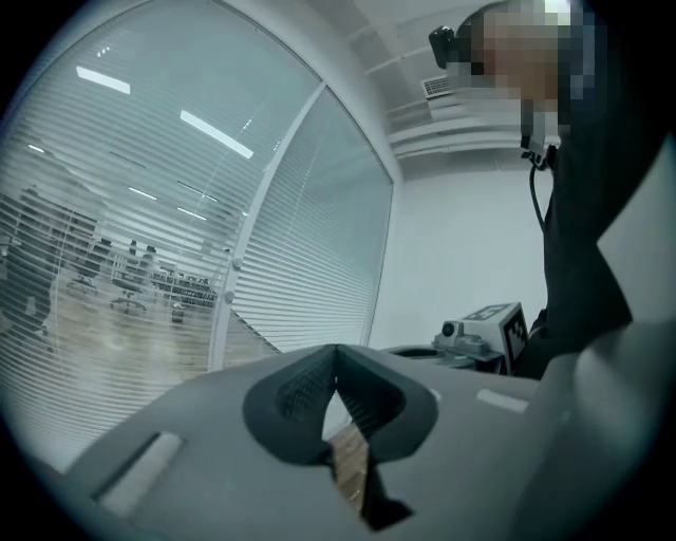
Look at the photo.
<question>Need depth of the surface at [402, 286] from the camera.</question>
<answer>1.032 m</answer>
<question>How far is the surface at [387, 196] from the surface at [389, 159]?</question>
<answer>0.322 m</answer>
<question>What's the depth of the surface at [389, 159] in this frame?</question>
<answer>1.042 m</answer>
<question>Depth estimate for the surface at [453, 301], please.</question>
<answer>0.872 m</answer>
